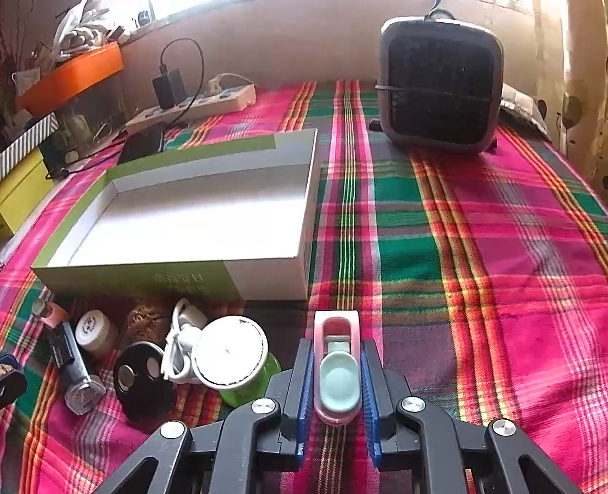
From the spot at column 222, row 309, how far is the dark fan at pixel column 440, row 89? The dark fan at pixel column 440, row 89 lies at a distance from the spot at column 222, row 309 of about 24.9 centimeters.
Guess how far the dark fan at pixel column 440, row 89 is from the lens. Looking through the camera, the dark fan at pixel column 440, row 89 is about 21.9 centimeters away.
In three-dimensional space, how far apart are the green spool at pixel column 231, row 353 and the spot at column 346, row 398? distance from the green spool at pixel column 231, row 353 to the spot at column 346, row 398 is roughly 4.9 centimeters
